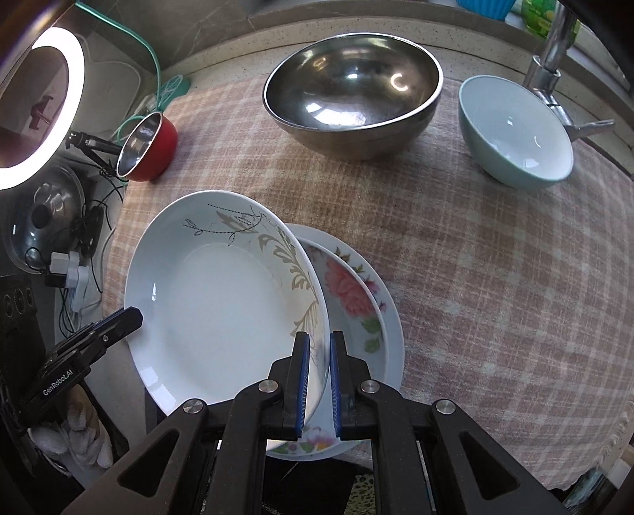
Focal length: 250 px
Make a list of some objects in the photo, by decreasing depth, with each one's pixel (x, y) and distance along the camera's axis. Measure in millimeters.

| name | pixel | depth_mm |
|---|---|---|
| small red bowl | [150, 148] | 226 |
| stainless steel bowl | [358, 96] | 182 |

